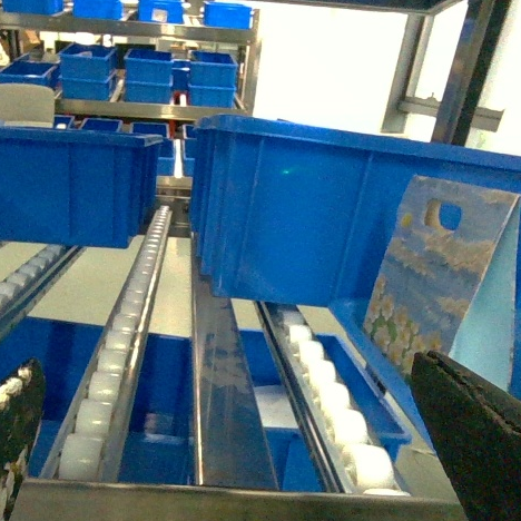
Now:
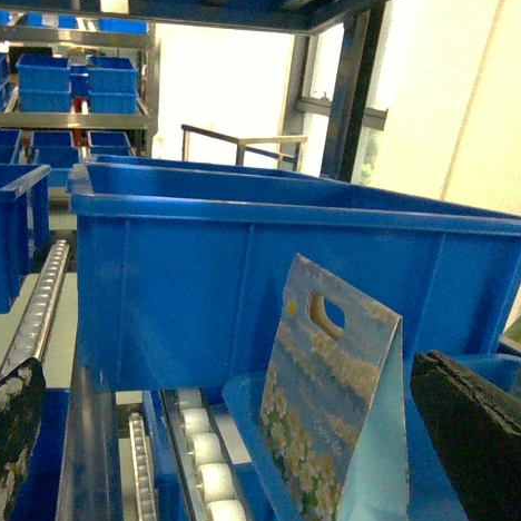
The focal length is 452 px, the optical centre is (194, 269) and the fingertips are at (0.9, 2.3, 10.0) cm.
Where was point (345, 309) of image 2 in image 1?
[463, 205]
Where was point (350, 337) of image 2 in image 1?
[466, 226]
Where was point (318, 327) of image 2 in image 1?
[433, 229]
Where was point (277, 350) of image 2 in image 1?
[387, 262]
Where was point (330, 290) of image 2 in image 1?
[448, 193]
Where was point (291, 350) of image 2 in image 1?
[402, 258]
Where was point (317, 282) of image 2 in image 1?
[435, 191]
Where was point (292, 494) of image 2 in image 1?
[399, 376]
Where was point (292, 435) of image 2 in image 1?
[397, 331]
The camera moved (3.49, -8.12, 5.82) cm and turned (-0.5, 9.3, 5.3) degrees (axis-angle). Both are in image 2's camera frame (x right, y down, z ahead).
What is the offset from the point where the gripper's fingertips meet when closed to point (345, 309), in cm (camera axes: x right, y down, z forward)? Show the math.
Match in image 1: (463, 205)
Lens distortion: small
Without the rotation = (463, 205) rotated by (0.5, -9.3, -5.3) degrees = (366, 186)
Shift in y = 186 − 309 = -123 px
Pixels from centre = 186 − 269 = -83 px
Depth = (focal length × move down − pixels from centre × move ahead) / shift = (452 × (-8.12) − (-83) × 5.82) / (-123) = (-3670.24 − (-483.06)) / (-123) = -3187.18 / (-123) = 25.9 cm
Right of the camera = (x − centre x) × depth / focal length = (345 − 194) × 25.9 / 452 = 8.7 cm
Down from the camera = (y − centre y) × depth / focal length = (309 − 269) × 25.9 / 452 = 2.3 cm
Offset = (right, down, depth) − fingertips = (8.7, 2.3, 25.9) − (0.9, 2.3, 10.0) = (7.8, 0.0, 15.9) cm
Is that point where the fingertips would close? no
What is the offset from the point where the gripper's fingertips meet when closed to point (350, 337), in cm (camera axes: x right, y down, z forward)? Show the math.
Match in image 1: (466, 226)
Lens distortion: small
Without the rotation = (466, 226) rotated by (0.5, -9.3, -5.3) degrees = (370, 206)
Shift in y = 206 − 337 = -131 px
Pixels from centre = 206 − 269 = -63 px
Depth = (focal length × move down − pixels from centre × move ahead) / shift = (452 × (-8.12) − (-63) × 5.82) / (-131) = (-3670.24 − (-366.66)) / (-131) = -3303.58 / (-131) = 25.2 cm
Right of the camera = (x − centre x) × depth / focal length = (350 − 194) × 25.2 / 452 = 8.7 cm
Down from the camera = (y − centre y) × depth / focal length = (337 − 269) × 25.2 / 452 = 3.8 cm
Offset = (right, down, depth) − fingertips = (8.7, 3.8, 25.2) − (0.9, 2.3, 10.0) = (7.8, 1.5, 15.2) cm
Is that point where the fingertips would close? no
